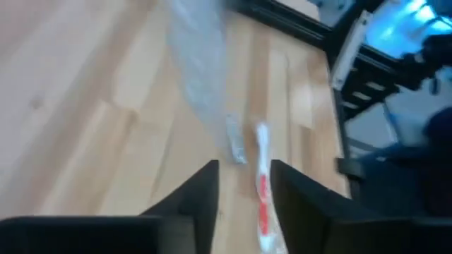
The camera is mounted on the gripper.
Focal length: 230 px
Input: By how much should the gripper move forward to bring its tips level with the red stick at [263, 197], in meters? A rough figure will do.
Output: approximately 0.15 meters
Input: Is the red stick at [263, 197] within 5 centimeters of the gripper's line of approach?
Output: no
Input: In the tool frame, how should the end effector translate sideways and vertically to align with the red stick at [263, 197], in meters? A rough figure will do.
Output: right 0.03 meters, then down 0.13 meters
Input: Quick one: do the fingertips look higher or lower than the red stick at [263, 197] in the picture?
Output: higher
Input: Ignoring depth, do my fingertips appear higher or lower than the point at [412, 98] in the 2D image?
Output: lower
